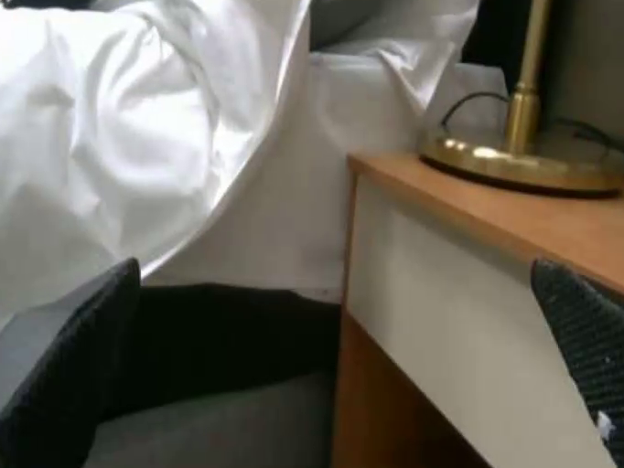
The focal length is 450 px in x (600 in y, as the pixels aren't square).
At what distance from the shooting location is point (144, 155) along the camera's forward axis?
1.375ft

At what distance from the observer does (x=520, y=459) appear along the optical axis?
14.87 inches

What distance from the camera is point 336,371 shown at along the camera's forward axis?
70.7cm

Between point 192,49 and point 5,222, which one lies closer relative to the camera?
point 5,222

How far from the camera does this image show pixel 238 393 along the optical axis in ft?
2.072

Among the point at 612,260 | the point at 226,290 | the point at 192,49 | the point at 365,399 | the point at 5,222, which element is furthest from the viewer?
the point at 365,399

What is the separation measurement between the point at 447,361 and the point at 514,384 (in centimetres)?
7.9

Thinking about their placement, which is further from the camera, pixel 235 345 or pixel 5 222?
pixel 235 345

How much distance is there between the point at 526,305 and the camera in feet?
1.195

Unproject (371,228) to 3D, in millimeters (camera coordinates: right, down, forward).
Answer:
(73, -5, 549)

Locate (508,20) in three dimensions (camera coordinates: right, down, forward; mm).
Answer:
(279, -228, 654)

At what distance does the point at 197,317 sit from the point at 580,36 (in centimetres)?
58.1

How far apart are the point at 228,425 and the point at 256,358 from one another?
0.086 meters

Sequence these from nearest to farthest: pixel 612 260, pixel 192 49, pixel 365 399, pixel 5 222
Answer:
1. pixel 612 260
2. pixel 5 222
3. pixel 192 49
4. pixel 365 399

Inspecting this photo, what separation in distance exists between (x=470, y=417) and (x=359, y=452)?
299 mm

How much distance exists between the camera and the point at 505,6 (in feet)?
2.152

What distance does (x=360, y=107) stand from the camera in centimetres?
57.0

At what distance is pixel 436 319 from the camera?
18.06 inches

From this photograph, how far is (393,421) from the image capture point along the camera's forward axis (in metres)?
0.702

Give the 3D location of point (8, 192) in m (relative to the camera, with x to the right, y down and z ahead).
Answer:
(-0.262, -0.027, 0.374)

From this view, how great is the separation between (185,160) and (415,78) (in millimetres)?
305

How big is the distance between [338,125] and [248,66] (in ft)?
0.556

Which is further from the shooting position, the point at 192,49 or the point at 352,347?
the point at 352,347
